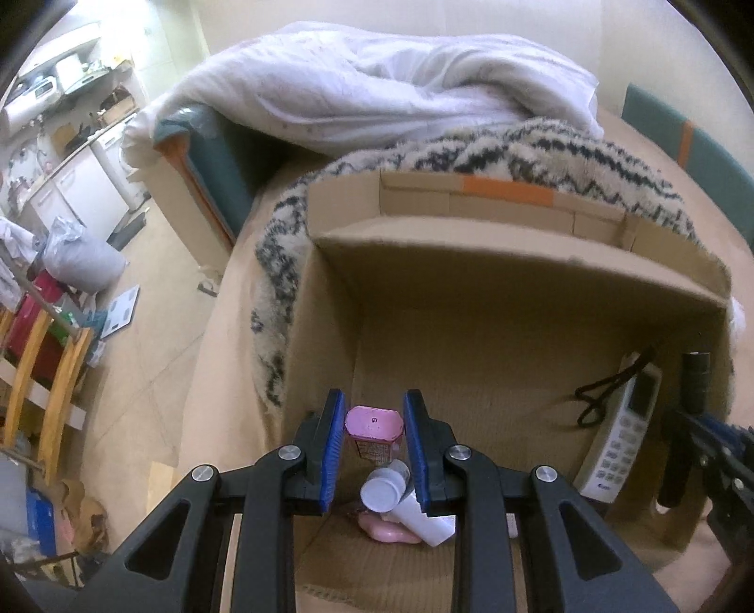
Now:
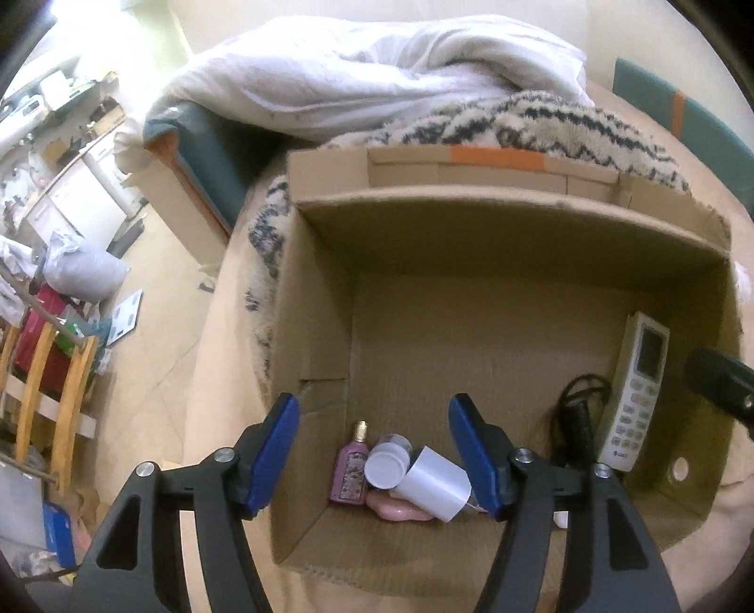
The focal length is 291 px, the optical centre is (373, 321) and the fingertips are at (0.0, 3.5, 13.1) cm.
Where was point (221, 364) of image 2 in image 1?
[220, 378]
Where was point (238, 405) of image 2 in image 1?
[237, 420]
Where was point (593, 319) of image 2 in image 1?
[589, 358]
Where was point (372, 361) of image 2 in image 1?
[374, 391]
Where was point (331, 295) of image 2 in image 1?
[339, 326]
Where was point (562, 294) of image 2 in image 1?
[561, 333]
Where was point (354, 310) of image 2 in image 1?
[359, 340]
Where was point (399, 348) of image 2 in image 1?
[401, 380]
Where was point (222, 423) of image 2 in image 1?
[221, 435]
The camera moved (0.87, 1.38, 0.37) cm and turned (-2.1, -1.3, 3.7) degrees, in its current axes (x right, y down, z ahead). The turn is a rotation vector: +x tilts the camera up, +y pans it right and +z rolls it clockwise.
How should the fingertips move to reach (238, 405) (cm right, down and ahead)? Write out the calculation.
Same point in image 1: (237, 420)
Lens distortion: too large to triangulate
Depth ≈ 24.2 cm
Right of the camera ≈ -12.6 cm
Down from the camera ≈ 7.9 cm
From the fingertips = (right, down, depth) - fingertips = (-12.6, 7.9, 24.2) - (0.0, 3.5, 13.1) = (-12.6, 4.4, 11.1) cm
Between the fingers? no
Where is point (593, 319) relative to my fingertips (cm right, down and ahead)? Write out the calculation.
Same point in image 1: (589, 358)
Lens distortion: too large to triangulate
Depth ≈ 17.9 cm
Right of the camera ≈ 17.0 cm
Down from the camera ≈ -0.1 cm
From the fingertips = (right, down, depth) - fingertips = (17.0, -0.1, 17.9) - (0.0, 3.5, 13.1) = (17.0, -3.6, 4.8) cm
Between the fingers? no
